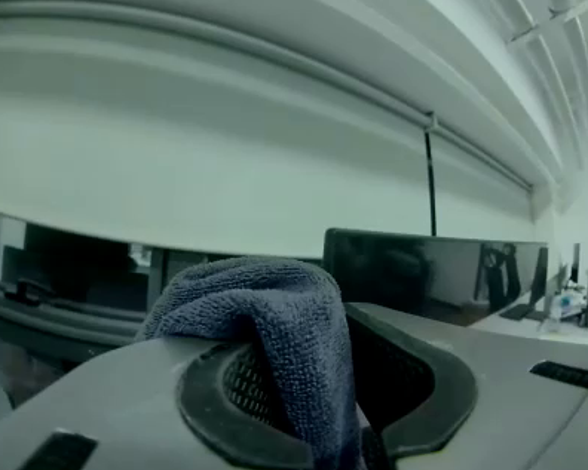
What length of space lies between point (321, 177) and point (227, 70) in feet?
1.297

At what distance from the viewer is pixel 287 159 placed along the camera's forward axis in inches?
22.13

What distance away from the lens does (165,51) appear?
16.92 inches

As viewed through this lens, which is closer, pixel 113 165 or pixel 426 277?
pixel 426 277

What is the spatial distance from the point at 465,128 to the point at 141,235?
1311mm

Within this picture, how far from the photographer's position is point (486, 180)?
3.339 ft

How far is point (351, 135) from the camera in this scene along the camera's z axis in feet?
2.117

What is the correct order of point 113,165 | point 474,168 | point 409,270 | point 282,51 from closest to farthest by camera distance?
point 409,270
point 113,165
point 282,51
point 474,168

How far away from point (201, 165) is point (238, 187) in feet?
0.327

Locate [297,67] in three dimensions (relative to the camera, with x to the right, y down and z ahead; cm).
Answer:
(0.2, -50.4, 56.3)

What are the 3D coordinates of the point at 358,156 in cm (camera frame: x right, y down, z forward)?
(20.2, -24.4, 65.3)

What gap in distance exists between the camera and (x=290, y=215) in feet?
1.848

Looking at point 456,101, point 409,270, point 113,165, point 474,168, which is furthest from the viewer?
point 474,168

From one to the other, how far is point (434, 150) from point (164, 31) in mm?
1081

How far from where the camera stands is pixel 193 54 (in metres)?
0.459

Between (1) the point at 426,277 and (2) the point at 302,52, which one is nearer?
(1) the point at 426,277

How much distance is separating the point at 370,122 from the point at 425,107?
1.030 ft

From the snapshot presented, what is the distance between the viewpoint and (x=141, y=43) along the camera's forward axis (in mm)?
403

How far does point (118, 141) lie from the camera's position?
0.407m

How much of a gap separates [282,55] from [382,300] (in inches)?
27.12

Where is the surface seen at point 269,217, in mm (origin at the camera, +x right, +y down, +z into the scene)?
(-59, -42, 543)

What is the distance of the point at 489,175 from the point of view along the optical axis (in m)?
1.040

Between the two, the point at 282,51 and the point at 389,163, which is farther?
the point at 389,163
